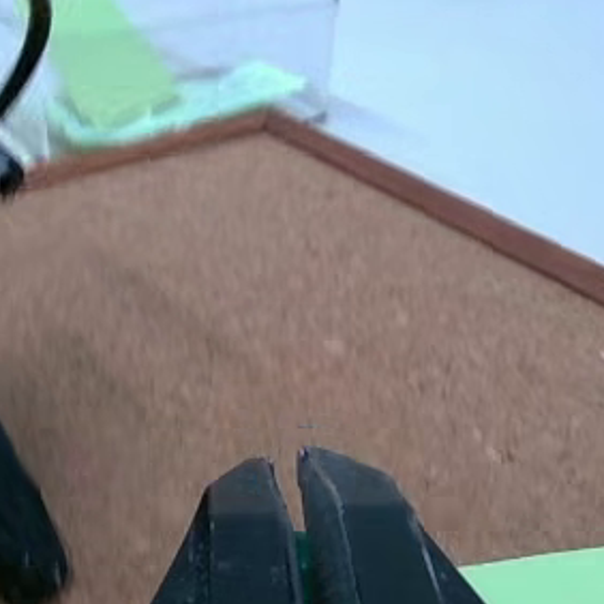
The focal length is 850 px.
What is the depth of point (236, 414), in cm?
20.5
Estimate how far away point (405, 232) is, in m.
0.284
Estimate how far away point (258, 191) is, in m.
0.309
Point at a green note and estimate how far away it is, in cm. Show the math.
Pixel: (116, 78)
Endpoints: (60, 77), (135, 27)
Size in pixels = √((135 − 60)² + (77 − 27)²) = 90 px
Real size ≈ 3.5 cm
Depth = focal length × real size ÷ size in pixels = 850 × 3.5 ÷ 90 = 33.1 cm
